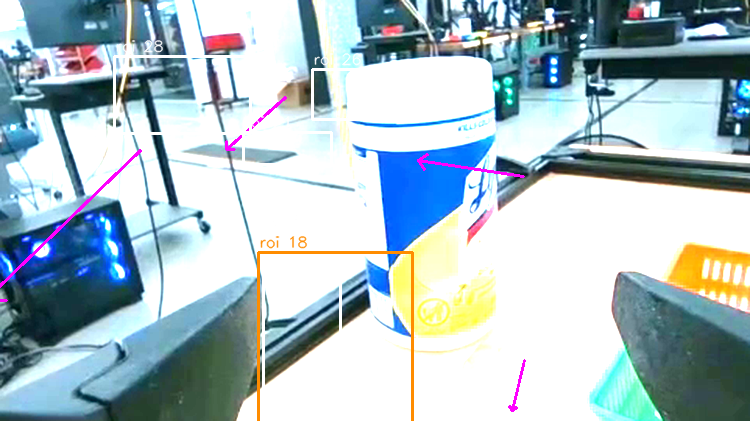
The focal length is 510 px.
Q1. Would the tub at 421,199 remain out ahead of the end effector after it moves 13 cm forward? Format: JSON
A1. {"answer": true}

